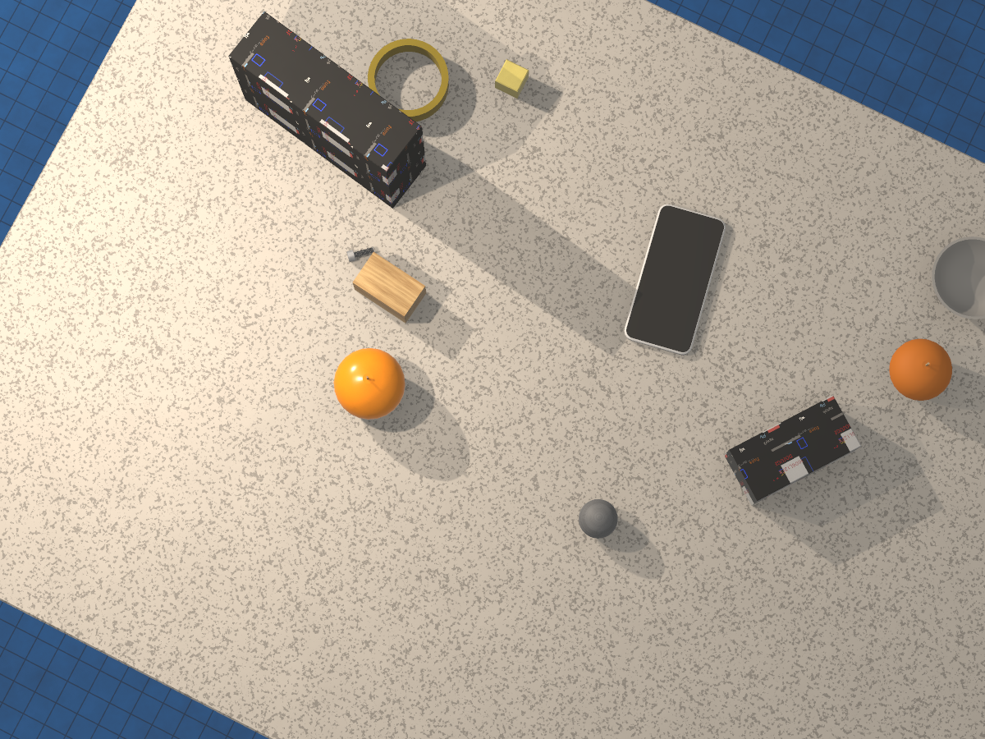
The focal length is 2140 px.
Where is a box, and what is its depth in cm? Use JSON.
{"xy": [329, 109], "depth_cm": 225.7}
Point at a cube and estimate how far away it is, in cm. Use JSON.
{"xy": [511, 79], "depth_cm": 240.5}
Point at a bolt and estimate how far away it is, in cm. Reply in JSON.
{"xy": [358, 254], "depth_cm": 239.2}
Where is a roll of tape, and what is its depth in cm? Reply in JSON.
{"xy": [420, 49], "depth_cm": 242.3}
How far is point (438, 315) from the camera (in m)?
2.389
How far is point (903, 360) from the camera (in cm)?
232.8
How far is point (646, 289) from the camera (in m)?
2.387
